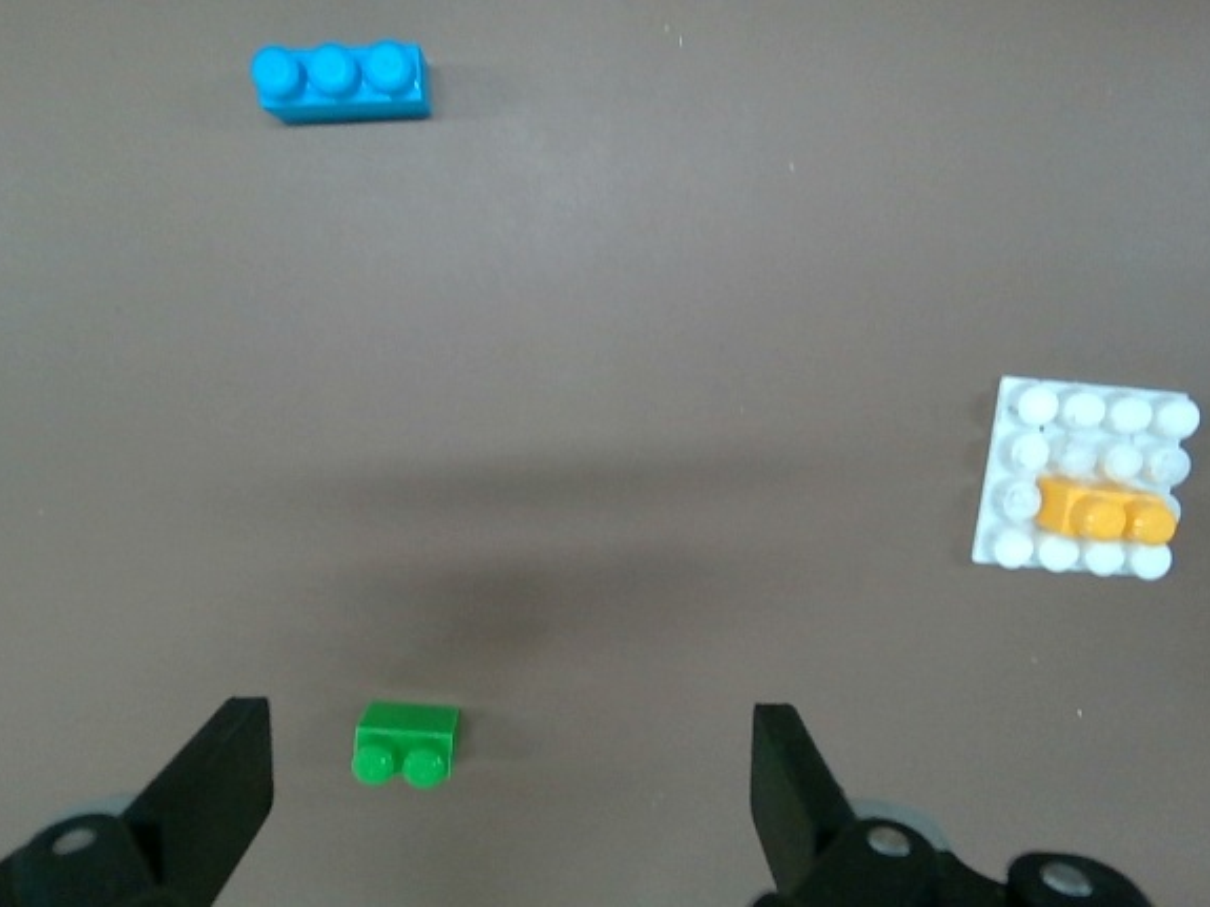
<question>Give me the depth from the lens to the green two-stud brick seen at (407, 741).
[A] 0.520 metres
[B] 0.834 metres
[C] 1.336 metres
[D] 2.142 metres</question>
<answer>[A]</answer>
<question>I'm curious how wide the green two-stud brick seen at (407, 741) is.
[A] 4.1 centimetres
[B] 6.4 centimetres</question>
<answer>[B]</answer>
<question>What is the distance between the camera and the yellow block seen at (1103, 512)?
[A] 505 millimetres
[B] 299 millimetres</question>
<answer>[A]</answer>
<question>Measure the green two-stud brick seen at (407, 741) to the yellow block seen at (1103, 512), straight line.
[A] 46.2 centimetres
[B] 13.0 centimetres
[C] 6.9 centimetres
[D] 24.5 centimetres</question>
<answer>[A]</answer>
